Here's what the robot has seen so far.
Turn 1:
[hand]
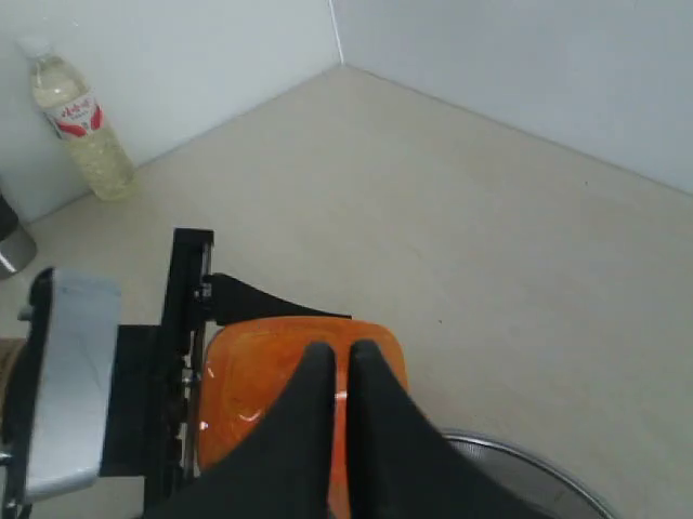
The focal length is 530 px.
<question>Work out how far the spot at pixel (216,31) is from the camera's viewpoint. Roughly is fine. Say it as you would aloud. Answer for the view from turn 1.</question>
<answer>thirty inches</answer>
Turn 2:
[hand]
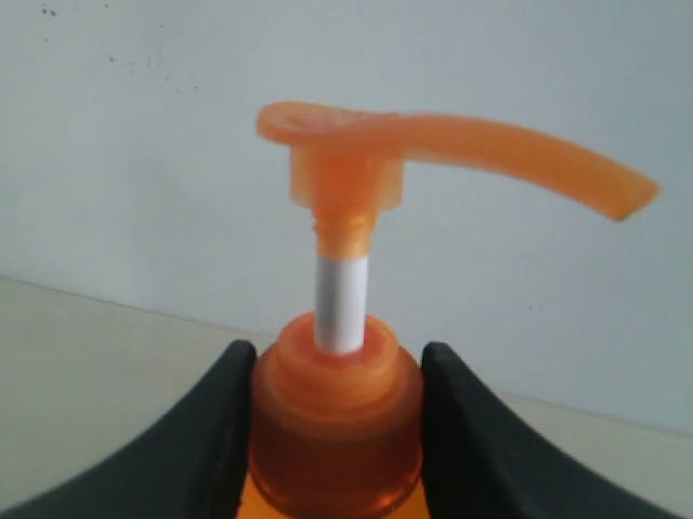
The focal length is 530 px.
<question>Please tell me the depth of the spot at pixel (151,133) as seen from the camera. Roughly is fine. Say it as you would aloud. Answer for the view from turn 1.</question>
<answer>thirty inches</answer>
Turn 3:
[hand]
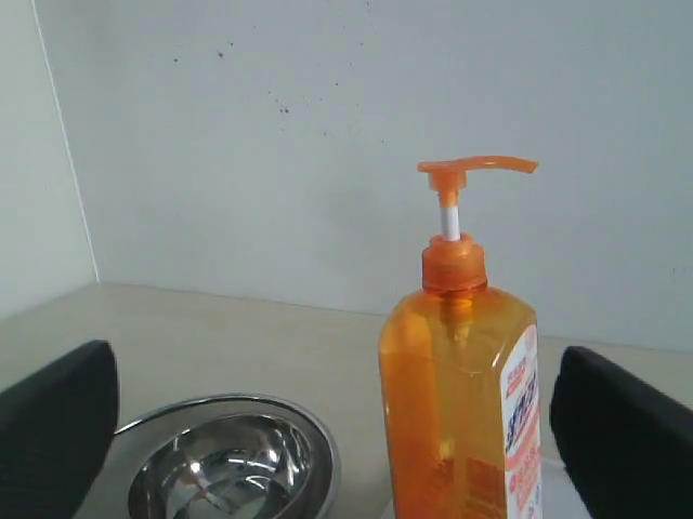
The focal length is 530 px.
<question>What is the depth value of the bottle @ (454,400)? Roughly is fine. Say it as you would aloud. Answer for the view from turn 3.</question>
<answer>eleven inches</answer>
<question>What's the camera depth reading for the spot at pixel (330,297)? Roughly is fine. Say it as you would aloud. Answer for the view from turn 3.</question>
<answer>thirty-three inches</answer>
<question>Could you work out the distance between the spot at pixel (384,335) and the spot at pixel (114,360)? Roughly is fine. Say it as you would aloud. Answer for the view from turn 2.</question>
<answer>twenty inches</answer>
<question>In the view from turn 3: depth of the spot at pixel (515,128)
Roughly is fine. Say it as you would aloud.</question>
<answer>twenty-four inches</answer>
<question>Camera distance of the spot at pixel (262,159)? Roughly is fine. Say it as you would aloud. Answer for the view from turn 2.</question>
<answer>nineteen inches</answer>
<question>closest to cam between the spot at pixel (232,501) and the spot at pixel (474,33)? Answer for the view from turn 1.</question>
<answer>the spot at pixel (232,501)</answer>
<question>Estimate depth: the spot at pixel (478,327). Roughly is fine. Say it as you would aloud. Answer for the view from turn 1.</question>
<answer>eighteen inches</answer>
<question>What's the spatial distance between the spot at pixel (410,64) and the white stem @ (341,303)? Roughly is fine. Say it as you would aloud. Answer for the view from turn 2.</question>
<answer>fourteen inches</answer>
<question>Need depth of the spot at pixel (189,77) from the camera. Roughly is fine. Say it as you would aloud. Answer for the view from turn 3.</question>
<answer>thirty-two inches</answer>
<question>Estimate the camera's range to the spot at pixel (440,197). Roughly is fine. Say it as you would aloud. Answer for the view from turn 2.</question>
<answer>eighteen inches</answer>
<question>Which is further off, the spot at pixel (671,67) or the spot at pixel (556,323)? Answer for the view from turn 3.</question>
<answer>the spot at pixel (556,323)</answer>
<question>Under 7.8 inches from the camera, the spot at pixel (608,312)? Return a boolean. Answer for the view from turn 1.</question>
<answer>false</answer>
